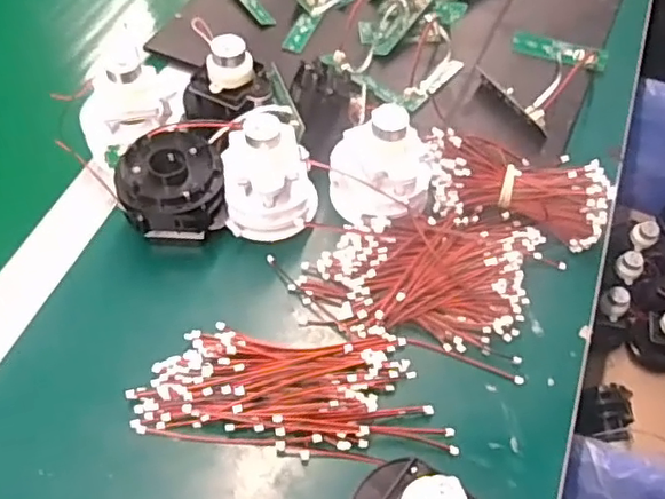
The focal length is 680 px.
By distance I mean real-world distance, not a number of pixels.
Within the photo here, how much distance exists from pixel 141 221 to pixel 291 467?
7.39 inches

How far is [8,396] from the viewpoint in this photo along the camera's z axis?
15.89 inches

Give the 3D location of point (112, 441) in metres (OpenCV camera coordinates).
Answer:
(-0.129, 0.113, 0.394)

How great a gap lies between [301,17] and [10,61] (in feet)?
1.164

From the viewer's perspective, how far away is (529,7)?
66.3 centimetres

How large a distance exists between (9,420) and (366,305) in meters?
0.227

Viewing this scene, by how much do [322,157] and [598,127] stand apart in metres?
0.243

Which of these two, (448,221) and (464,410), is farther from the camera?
(448,221)

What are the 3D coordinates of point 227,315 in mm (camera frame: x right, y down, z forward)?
(-71, 44, 456)

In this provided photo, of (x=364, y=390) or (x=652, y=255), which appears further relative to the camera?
(x=652, y=255)

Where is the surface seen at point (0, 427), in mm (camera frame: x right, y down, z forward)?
(-192, 103, 388)

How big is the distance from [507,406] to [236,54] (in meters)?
0.298

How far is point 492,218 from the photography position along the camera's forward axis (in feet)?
1.623

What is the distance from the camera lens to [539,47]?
2.026ft

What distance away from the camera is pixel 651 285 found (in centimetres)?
86.6

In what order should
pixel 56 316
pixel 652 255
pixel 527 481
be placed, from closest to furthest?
pixel 527 481
pixel 56 316
pixel 652 255

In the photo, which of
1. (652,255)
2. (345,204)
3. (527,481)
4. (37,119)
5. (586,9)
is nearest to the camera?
(527,481)

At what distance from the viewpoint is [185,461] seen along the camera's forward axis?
389 millimetres

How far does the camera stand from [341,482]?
0.386 m

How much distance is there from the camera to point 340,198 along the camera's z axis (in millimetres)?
497

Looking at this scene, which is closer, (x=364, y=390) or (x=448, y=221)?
(x=364, y=390)

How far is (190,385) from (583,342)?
10.06 inches

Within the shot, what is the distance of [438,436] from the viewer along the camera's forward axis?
1.324 ft
